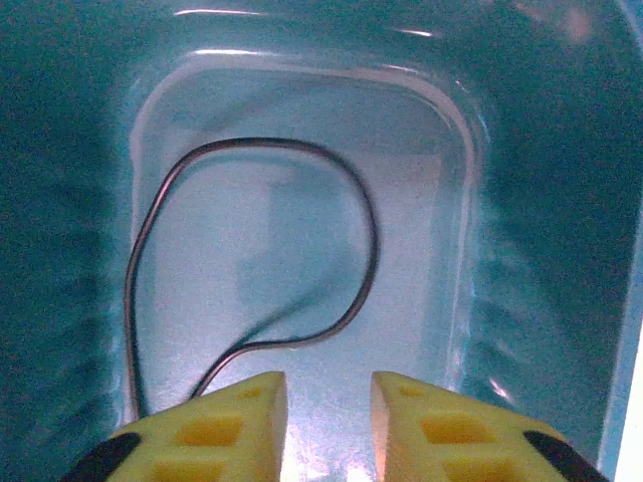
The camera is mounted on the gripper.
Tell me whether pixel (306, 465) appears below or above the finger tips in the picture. below
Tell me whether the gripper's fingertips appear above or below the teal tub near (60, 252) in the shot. below
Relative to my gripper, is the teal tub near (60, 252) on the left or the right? left
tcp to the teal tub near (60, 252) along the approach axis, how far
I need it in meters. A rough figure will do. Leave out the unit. 0.04
